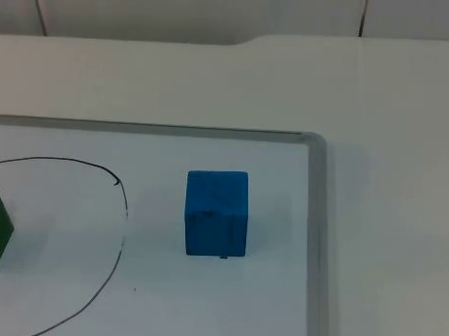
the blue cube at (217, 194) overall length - 6.8 cm
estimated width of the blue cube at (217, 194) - 4.9 cm
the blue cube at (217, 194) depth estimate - 46.6 cm
